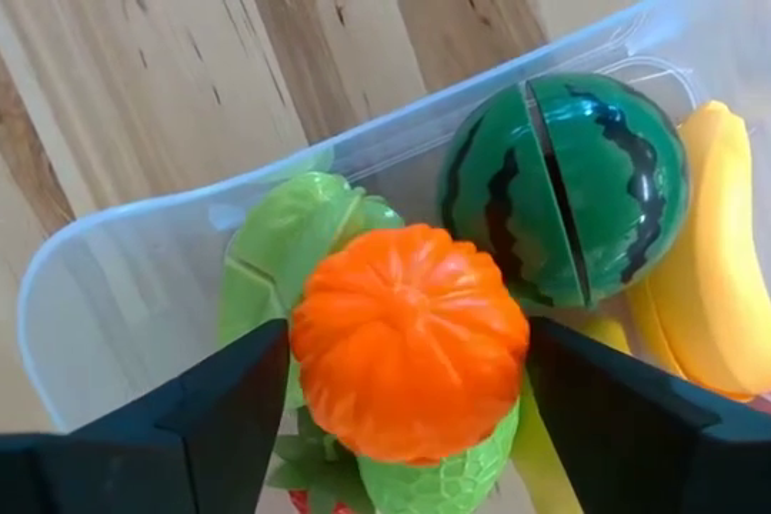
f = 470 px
1. Operator check: the striped watermelon near (x=568, y=172) left or right of TCP?
right
2. In the wrist view, how should the gripper be shifted to sit in line with the banana near (x=710, y=257)? [m] Round it.
right 0.09 m / up 0.01 m
3. Give me the fingertip distance to the orange near (x=410, y=350). [m] Round it.
0.02 m
4. Find the distance between the banana near (x=710, y=257) and the camera. [m] Round it.
0.13 m
